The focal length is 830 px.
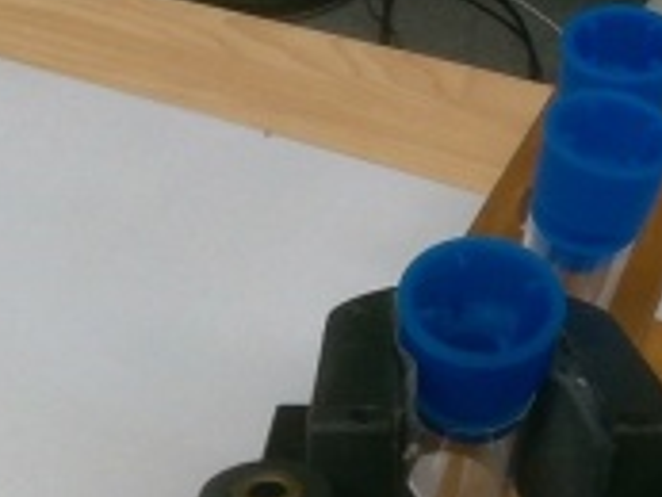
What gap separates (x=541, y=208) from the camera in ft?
0.286

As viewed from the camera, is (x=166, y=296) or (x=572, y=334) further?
(x=166, y=296)

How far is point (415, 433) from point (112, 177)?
0.238m

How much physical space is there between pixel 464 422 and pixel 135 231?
21.5 cm

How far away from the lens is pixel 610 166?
0.088 metres

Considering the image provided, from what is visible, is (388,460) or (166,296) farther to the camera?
(166,296)

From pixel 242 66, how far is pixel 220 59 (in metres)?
0.013

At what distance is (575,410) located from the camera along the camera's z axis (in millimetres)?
75

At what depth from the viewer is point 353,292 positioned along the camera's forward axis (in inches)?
9.95

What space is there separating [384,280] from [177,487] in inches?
3.45

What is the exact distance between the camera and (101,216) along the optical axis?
0.287m

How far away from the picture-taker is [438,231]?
268mm

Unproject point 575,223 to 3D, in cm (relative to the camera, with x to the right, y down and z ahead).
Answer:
(2.5, -0.3, 8.5)

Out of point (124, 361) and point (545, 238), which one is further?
point (124, 361)

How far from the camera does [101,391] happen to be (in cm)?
23.4

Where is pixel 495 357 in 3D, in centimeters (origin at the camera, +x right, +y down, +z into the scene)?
(1.5, 1.0, 7.6)

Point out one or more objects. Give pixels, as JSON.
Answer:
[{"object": "blue-capped tube", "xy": [480, 338]}]

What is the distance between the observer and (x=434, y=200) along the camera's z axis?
10.96 inches
